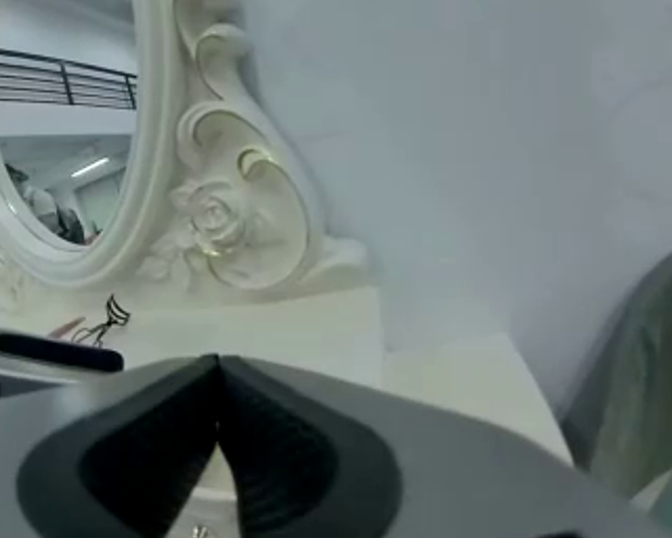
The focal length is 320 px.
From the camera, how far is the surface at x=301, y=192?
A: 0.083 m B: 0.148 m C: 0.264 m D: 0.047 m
C
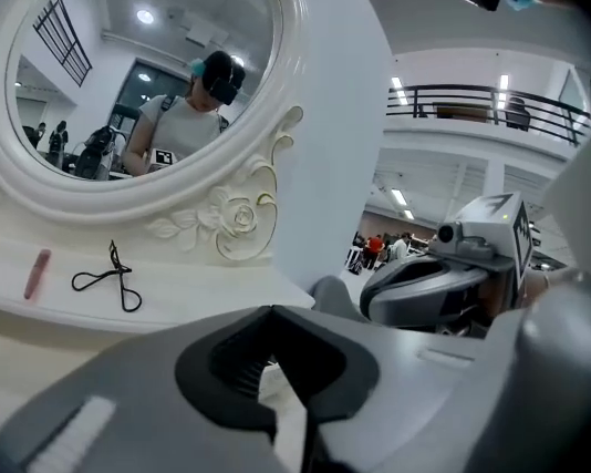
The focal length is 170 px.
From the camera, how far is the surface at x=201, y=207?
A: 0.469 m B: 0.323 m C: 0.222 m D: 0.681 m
C
